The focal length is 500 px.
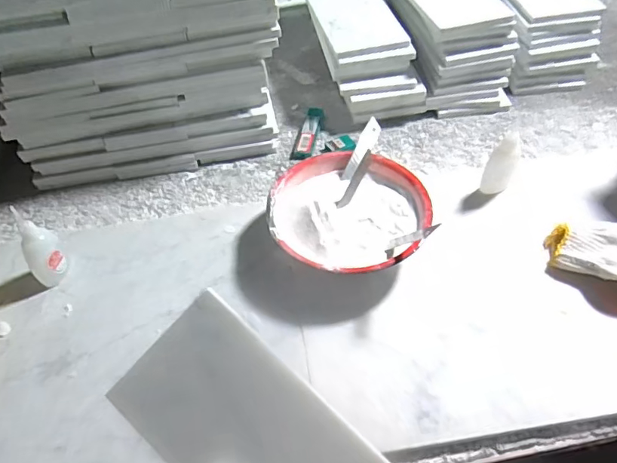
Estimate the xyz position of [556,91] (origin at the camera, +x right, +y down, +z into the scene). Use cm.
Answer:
(35.9, -20.3, 73.0)

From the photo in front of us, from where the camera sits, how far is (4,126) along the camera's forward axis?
575 mm

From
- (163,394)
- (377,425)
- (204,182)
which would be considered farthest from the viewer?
(204,182)

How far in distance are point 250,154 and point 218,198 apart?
8.3 centimetres

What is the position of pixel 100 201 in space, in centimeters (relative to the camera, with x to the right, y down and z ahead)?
(-26.0, -3.7, 63.1)

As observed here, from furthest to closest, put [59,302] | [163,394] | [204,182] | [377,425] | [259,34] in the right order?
[204,182]
[259,34]
[59,302]
[377,425]
[163,394]

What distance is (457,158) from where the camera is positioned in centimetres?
64.5

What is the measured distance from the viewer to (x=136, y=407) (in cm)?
34.0

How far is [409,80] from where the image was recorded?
2.207ft

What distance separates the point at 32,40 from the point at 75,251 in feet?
0.74

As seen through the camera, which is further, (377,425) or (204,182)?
(204,182)

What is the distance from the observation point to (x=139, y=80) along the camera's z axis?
575 mm

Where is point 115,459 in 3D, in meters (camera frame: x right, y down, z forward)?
(-0.161, 0.190, 0.420)

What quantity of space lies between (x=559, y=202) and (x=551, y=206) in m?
0.01

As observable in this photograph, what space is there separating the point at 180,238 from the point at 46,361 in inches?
7.12

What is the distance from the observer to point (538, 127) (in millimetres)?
675

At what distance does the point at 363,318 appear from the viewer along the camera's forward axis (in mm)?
484

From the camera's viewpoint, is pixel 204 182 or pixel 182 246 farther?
pixel 204 182

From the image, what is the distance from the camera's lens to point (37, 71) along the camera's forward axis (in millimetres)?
543

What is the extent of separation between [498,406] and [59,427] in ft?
1.24

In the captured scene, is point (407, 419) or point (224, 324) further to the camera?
point (407, 419)

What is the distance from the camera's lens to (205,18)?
0.54 meters

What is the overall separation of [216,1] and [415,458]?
48.2cm
